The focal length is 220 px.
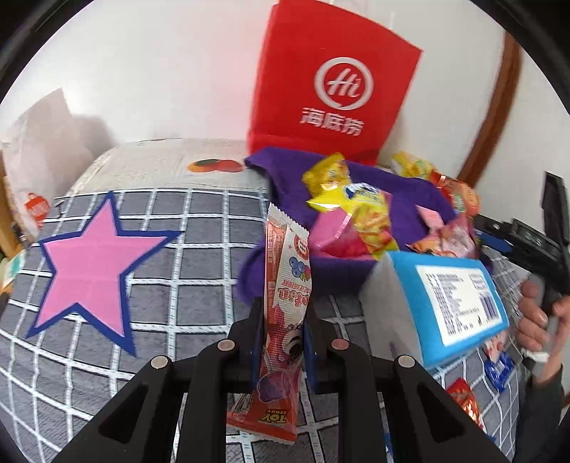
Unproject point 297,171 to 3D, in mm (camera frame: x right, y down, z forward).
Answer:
(22, -106, 290)

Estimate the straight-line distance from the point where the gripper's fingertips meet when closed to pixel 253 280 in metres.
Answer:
0.031

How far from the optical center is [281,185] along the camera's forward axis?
23.3cm

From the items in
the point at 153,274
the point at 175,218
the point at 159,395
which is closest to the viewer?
the point at 159,395

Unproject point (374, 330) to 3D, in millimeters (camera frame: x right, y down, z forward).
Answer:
(72, 64, 149)

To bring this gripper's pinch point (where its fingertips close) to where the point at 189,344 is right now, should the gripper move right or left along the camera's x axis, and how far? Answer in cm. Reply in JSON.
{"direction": "left", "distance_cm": 6.1}

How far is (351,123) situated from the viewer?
0.281 meters

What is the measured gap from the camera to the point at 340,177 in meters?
0.217

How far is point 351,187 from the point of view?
0.189 meters

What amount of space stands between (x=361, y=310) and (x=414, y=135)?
0.499m

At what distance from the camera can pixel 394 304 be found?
0.429 ft

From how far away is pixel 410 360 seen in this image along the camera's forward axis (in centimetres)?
6.2

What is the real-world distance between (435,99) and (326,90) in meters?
0.367

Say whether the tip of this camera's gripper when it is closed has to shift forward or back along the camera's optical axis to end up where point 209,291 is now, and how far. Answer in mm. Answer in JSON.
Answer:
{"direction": "forward", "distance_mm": 27}

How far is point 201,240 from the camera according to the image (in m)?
0.190

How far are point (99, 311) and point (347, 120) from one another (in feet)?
1.224

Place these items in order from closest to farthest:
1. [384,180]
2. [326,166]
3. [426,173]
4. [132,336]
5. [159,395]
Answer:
1. [159,395]
2. [132,336]
3. [326,166]
4. [384,180]
5. [426,173]

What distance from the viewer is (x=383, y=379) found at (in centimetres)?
6.0

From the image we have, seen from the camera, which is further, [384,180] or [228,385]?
[384,180]

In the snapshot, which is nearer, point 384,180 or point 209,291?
point 209,291

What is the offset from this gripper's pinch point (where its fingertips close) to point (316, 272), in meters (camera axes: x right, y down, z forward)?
(0.025, -0.017, 0.024)

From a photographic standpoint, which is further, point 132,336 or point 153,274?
point 153,274

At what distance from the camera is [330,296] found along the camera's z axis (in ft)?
0.574

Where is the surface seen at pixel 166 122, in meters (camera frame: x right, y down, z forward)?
(-0.217, -0.237, 0.322)

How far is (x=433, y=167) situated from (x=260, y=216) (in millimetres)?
454

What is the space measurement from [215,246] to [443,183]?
43.8cm

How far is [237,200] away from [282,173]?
8.2cm
